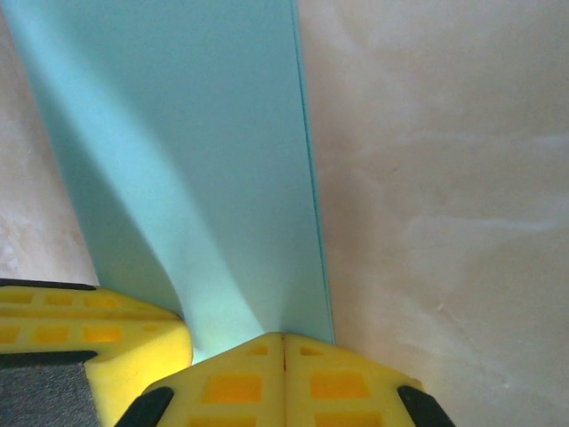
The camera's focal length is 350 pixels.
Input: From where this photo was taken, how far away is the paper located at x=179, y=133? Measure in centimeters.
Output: 8.2
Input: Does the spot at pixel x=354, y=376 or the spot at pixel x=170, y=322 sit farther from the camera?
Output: spot at pixel x=170, y=322
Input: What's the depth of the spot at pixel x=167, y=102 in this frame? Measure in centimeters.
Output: 8.1
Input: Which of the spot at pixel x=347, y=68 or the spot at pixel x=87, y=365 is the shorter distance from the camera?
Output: spot at pixel x=347, y=68
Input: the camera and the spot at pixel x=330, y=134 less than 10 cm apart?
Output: yes
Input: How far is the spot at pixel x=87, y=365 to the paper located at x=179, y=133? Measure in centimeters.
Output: 5.8
